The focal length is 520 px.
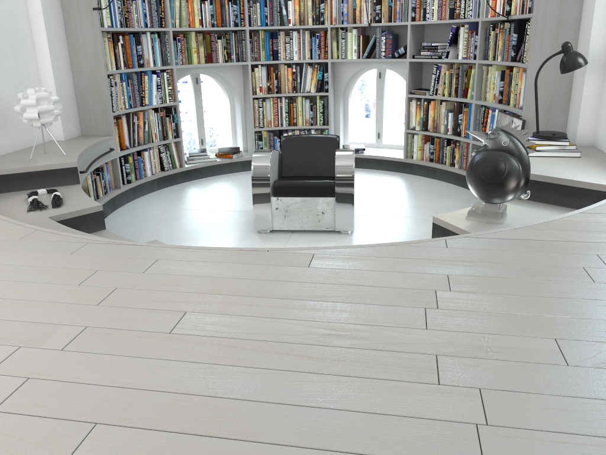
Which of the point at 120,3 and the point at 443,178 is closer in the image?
the point at 120,3

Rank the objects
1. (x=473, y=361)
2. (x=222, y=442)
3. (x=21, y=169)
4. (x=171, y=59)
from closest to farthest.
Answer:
(x=222, y=442) < (x=473, y=361) < (x=21, y=169) < (x=171, y=59)

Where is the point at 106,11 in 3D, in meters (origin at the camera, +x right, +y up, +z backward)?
(-1.79, 1.83, -4.80)

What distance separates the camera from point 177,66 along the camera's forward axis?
561 cm

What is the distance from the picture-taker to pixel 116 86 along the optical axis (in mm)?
4983

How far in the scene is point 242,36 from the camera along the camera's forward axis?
6030mm

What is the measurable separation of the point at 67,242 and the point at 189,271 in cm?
69

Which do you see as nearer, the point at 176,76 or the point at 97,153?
the point at 97,153

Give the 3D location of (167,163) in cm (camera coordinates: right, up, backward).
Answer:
(-149, 54, -579)

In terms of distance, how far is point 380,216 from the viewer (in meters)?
4.68

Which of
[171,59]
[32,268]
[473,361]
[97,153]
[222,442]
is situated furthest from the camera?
[171,59]

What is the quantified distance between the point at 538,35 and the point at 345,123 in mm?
3017

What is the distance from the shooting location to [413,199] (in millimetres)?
5140

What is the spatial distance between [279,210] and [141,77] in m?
2.24

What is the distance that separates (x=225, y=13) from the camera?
19.1 feet

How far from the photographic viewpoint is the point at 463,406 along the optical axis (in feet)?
4.04

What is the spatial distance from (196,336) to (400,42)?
5248 millimetres

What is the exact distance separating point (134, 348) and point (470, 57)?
4641 mm

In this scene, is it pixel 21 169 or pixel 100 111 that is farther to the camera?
pixel 100 111

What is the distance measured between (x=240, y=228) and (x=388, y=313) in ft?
9.58

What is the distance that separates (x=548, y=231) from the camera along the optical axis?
7.54 feet

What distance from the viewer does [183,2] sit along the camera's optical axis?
5.54m

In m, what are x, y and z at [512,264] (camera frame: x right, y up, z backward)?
(0.79, -0.20, -1.98)
